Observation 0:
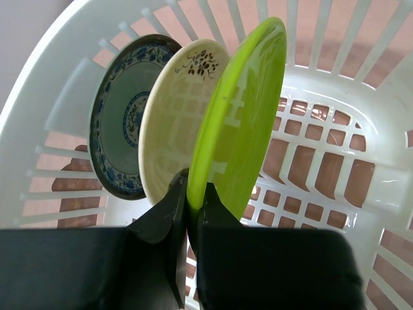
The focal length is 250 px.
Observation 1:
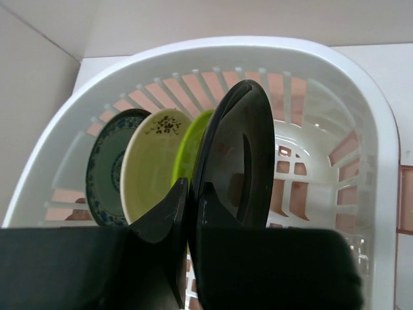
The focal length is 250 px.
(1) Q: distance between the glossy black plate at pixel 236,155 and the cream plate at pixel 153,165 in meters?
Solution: 0.120
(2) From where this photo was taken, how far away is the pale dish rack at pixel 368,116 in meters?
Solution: 0.166
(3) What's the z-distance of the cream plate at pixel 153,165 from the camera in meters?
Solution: 0.271
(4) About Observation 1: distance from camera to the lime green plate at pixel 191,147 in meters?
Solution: 0.216
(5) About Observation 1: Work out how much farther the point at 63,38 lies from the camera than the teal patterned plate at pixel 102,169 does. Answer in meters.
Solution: 0.189
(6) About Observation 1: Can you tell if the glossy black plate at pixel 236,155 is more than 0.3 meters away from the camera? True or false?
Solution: False
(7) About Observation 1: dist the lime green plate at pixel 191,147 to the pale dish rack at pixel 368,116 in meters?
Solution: 0.131
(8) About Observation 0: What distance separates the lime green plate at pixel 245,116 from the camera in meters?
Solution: 0.189
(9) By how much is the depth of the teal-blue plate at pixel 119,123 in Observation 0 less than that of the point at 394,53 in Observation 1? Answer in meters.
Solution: 0.107
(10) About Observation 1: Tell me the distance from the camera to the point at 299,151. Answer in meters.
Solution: 0.321
